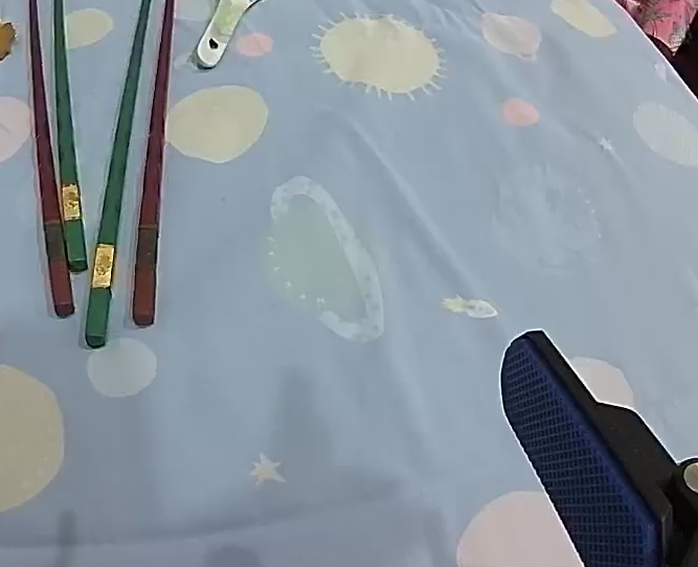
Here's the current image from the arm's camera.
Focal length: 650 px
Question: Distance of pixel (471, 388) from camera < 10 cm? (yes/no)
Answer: no

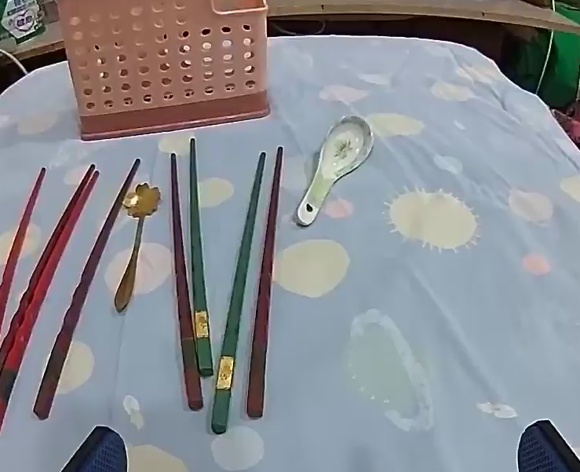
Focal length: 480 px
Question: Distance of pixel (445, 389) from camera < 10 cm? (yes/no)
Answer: no

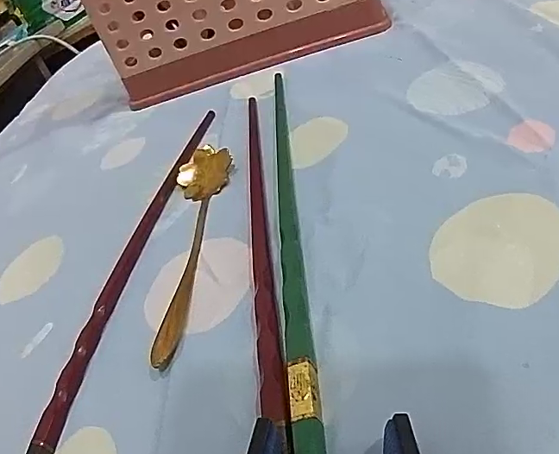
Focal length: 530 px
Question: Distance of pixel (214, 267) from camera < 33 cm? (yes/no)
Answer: yes

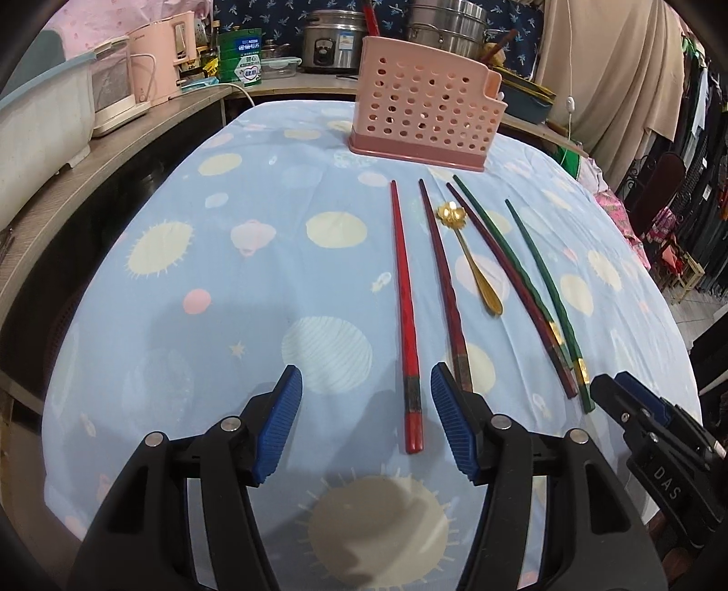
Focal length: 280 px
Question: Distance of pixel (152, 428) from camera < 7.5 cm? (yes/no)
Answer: no

